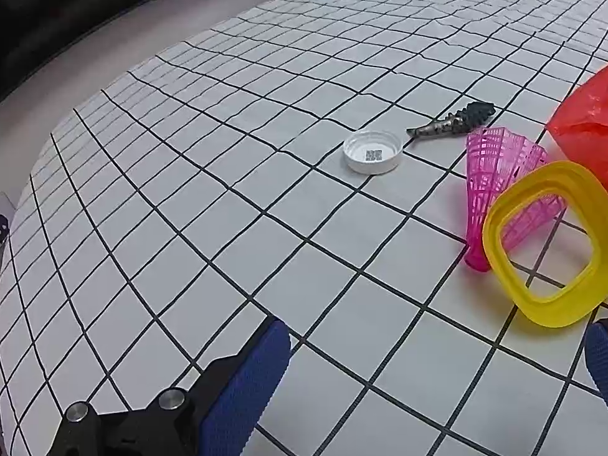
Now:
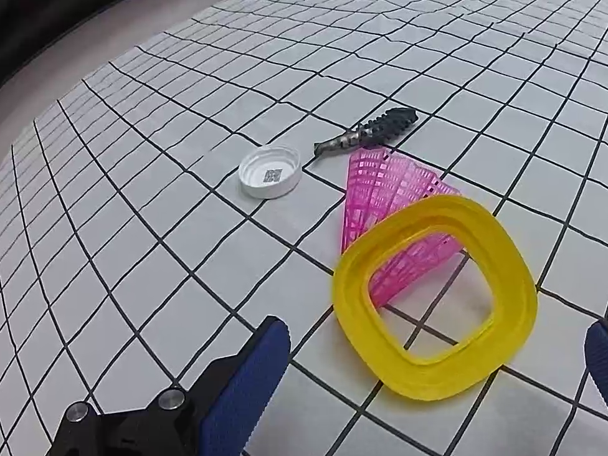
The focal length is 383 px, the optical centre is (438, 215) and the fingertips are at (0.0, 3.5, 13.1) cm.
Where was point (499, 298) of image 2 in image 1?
[597, 250]
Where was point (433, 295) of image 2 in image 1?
[540, 248]
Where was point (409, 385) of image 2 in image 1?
[540, 314]
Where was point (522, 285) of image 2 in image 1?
out of view
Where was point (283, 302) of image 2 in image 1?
[408, 260]
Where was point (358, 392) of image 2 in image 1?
[491, 329]
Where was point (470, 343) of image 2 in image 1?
[575, 286]
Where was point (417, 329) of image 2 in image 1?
[531, 276]
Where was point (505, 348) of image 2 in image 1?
[604, 288]
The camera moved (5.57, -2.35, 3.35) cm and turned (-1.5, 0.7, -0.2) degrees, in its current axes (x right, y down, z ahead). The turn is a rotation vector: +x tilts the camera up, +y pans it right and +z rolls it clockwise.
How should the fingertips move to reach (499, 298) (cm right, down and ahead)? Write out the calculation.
Match in image 1: (597, 250)
Lens distortion: too large to triangulate
Depth ≈ 15.8 cm
Right of the camera = (x − centre x) × depth / focal length = (499 − 438) × 15.8 / 383 = 2.5 cm
Down from the camera = (y − centre y) × depth / focal length = (298 − 215) × 15.8 / 383 = 3.4 cm
From the fingertips = (right, down, depth) − fingertips = (2.5, 3.4, 15.8) − (0.0, 3.5, 13.1) = (2.5, -0.1, 2.7) cm
Would closing now pinch that exact spot? no
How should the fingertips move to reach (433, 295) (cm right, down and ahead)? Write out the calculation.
Match in image 1: (540, 248)
Lens distortion: small
Corrected for the turn = (540, 248) rotated by (1.5, -0.7, 0.2) degrees = (535, 238)
Disparity in x = 535 − 433 = 102 px
Pixels from centre = 535 − 438 = 97 px
Depth = (focal length × move right − pixels from centre × move ahead) / disparity = (383 × 5.57 − 97 × 3.35) / 102 = (2133.31 − 324.95) / 102 = 1808.36 / 102 = 17.7 cm
Right of the camera = (x − centre x) × depth / focal length = (433 − 438) × 17.7 / 383 = -0.2 cm
Down from the camera = (y − centre y) × depth / focal length = (295 − 215) × 17.7 / 383 = 3.7 cm
From the fingertips = (right, down, depth) − fingertips = (-0.2, 3.7, 17.7) − (0.0, 3.5, 13.1) = (-0.2, 0.2, 4.6) cm
Would closing now pinch that exact spot? no
